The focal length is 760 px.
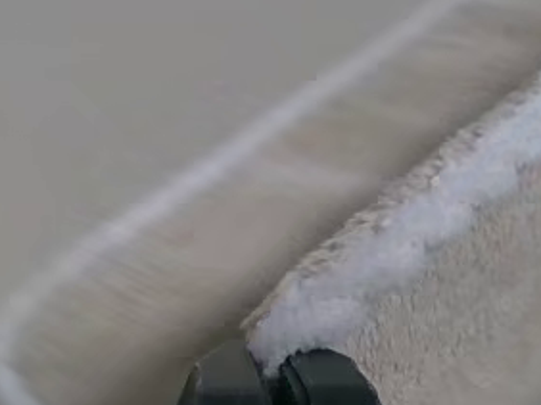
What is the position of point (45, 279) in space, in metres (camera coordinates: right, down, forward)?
(-0.065, 0.022, 0.214)

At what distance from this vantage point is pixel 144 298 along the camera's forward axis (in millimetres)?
208

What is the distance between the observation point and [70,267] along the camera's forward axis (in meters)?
0.218

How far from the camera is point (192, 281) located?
0.700ft

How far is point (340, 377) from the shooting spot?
0.257ft

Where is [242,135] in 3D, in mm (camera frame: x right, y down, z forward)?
(-10, -23, 265)

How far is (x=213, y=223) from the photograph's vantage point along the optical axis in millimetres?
231

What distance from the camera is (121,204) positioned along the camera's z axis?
0.239 m

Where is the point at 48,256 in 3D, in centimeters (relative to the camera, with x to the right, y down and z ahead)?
(-6.6, 1.6, 22.2)

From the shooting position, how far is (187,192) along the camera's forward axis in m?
0.243

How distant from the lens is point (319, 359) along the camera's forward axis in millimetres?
83

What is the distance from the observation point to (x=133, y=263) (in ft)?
0.717
